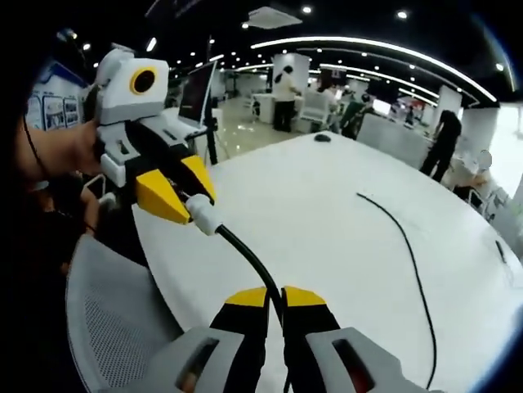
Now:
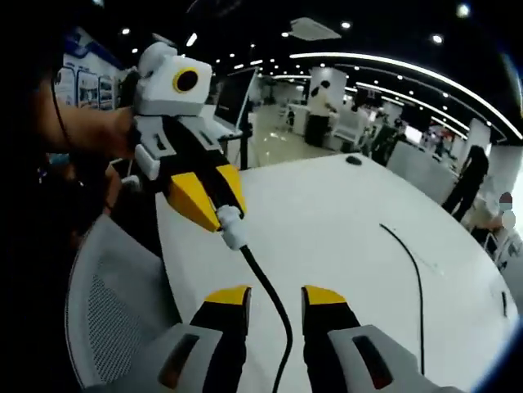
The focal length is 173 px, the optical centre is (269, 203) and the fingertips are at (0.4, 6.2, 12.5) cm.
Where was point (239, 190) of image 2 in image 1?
[207, 178]
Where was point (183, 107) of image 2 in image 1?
[143, 109]
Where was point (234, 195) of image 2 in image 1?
[201, 184]
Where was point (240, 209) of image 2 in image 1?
[210, 196]
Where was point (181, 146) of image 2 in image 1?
[144, 147]
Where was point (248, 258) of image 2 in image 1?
[228, 236]
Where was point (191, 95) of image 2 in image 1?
[150, 95]
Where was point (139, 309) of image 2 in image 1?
[136, 323]
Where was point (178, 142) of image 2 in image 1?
[141, 143]
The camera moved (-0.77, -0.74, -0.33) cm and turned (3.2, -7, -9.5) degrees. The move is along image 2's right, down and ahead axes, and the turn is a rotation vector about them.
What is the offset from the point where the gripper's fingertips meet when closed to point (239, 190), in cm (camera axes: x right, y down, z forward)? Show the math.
In image 1: (207, 178)
Lens distortion: small
Corrected for the turn = (207, 178) rotated by (-3.2, 7, 9.5) degrees = (234, 181)
Parallax in y = 181 - 190 = -9 px, too small to triangulate
Depth: about 14.7 cm
Right of the camera = (x - centre x) * depth / focal length = (239 - 269) * 14.7 / 173 = -2.5 cm
Down from the camera = (y - centre y) * depth / focal length = (190 - 203) * 14.7 / 173 = -1.1 cm
From the fingertips = (right, down, depth) - fingertips = (-2.5, -1.1, 14.7) - (0.4, 6.2, 12.5) = (-2.9, -7.3, 2.2) cm
Would the fingertips close on that exact spot? no
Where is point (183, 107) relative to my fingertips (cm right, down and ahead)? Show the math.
In image 1: (143, 109)
Lens distortion: too large to triangulate
Depth: about 14.1 cm
Right of the camera: about -8.7 cm
Down from the camera: about -9.7 cm
From the fingertips = (right, down, depth) - fingertips = (-8.7, -9.7, 14.1) - (0.4, 6.2, 12.5) = (-9.1, -15.9, 1.6) cm
Would the fingertips close on that exact spot? no
